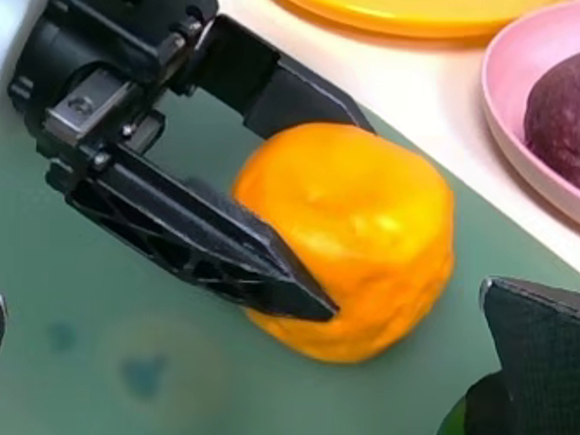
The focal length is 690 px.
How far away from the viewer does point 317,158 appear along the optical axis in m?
0.20

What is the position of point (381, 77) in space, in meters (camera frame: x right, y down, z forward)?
(0.045, -0.071, 0.366)

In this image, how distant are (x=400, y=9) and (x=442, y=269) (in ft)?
0.80

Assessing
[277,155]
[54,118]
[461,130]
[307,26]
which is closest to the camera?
[54,118]

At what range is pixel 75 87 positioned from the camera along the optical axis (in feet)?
0.60

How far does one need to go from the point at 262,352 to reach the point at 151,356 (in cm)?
3.6

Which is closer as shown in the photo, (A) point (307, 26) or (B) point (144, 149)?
(B) point (144, 149)

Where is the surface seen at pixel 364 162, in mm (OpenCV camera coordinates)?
(21, -16, 206)

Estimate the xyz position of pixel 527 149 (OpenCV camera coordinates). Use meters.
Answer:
(0.092, -0.026, 0.290)

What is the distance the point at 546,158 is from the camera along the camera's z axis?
29.1 cm

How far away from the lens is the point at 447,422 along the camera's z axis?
18.0cm

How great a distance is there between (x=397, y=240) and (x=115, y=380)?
96 millimetres

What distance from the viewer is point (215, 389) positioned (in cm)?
21.1

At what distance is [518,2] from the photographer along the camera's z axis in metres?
0.43

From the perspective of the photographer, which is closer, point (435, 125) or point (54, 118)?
point (54, 118)

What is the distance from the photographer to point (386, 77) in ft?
1.20

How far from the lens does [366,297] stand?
198 mm

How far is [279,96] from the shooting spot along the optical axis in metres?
0.25

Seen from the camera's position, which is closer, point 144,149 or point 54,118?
point 54,118

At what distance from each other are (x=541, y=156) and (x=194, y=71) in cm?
14.5

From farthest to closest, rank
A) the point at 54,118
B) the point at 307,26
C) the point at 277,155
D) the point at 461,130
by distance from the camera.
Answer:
1. the point at 307,26
2. the point at 461,130
3. the point at 277,155
4. the point at 54,118

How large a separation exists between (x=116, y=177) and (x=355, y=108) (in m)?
0.11

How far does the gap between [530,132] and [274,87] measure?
4.52 inches
